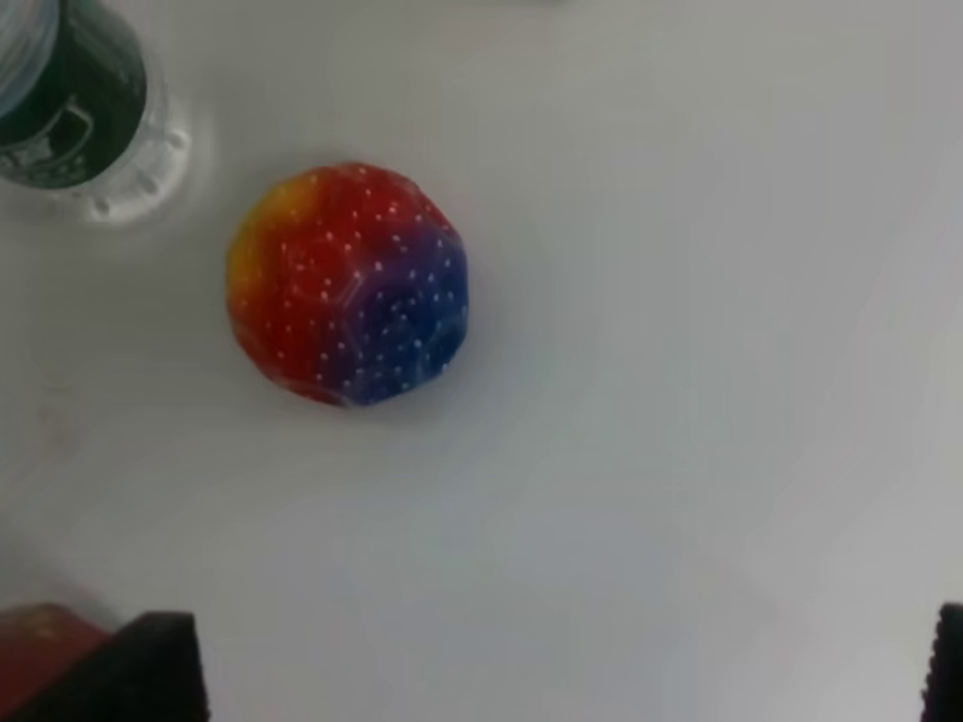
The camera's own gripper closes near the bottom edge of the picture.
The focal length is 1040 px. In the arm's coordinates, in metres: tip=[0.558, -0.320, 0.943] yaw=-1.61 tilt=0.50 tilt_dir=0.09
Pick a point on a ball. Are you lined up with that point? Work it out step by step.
Ball: at (347, 269)
Where the gripper would land: (609, 586)
Offset right in the image ≈ -0.065 m
Offset up in the image ≈ 0.085 m
Image right, in the arm's axes = (cos(yaw), sin(yaw)) = (cos(-1.61), sin(-1.61)) = (-0.039, -0.999)
Image up, in the arm's axes = (-sin(yaw), cos(yaw)) = (0.999, -0.039)
Move = offset right · image right + offset up · image up = -0.065 · (-0.039, -0.999) + 0.085 · (0.999, -0.039) = (0.087, 0.062) m
New position = tip + move = (0.558, -0.320) + (0.087, 0.062) = (0.645, -0.258) m
Distance to move = √(0.087² + 0.062²) = 0.107 m
Lined up (within 0.02 m)? 0.107 ≥ 0.02, so no
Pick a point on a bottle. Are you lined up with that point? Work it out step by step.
Bottle: at (92, 130)
Where the gripper would land: (609, 586)
Offset right in the image ≈ -0.138 m
Offset up in the image ≈ 0.128 m
Image right, in the arm's axes = (cos(yaw), sin(yaw)) = (cos(-1.61), sin(-1.61)) = (-0.039, -0.999)
Image up, in the arm's axes = (-sin(yaw), cos(yaw)) = (0.999, -0.039)
Move = offset right · image right + offset up · image up = -0.138 · (-0.039, -0.999) + 0.128 · (0.999, -0.039) = (0.133, 0.133) m
New position = tip + move = (0.558, -0.320) + (0.133, 0.133) = (0.691, -0.187) m
Distance to move = √(0.133² + 0.133²) = 0.188 m
Lined up (within 0.02 m)? 0.188 ≥ 0.02, so no
